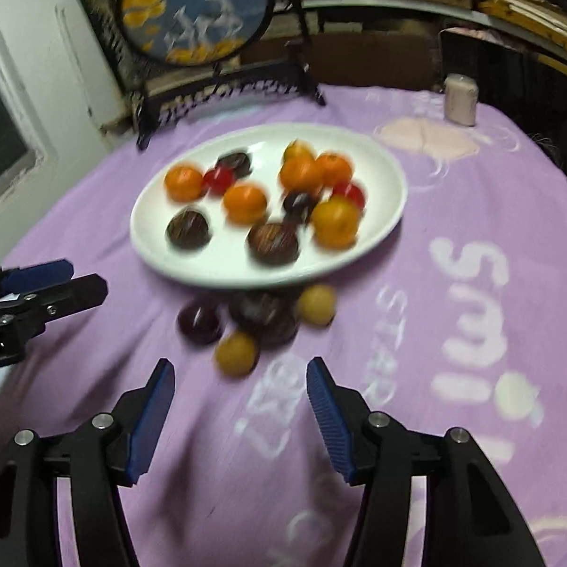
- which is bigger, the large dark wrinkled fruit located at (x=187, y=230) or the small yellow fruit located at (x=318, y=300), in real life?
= large dark wrinkled fruit
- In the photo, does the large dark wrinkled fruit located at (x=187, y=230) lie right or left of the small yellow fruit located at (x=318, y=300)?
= left
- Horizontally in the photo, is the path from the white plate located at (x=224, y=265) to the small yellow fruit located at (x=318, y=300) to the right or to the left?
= right
